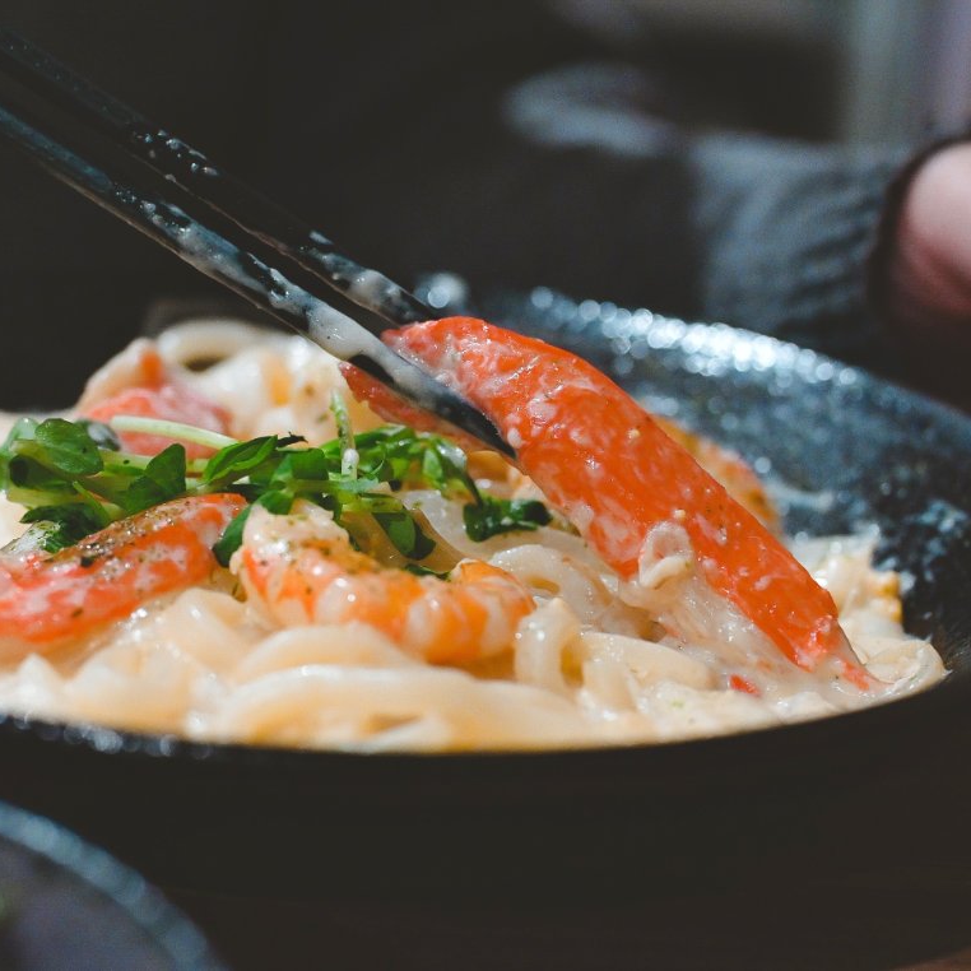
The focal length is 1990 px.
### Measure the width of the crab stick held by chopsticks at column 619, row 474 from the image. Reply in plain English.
Best guess: 0.7 in.

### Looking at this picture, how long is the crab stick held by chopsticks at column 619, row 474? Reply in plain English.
Maybe 3.1 in.

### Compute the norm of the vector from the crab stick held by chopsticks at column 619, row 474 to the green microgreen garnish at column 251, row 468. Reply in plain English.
Just about 2.1 in.

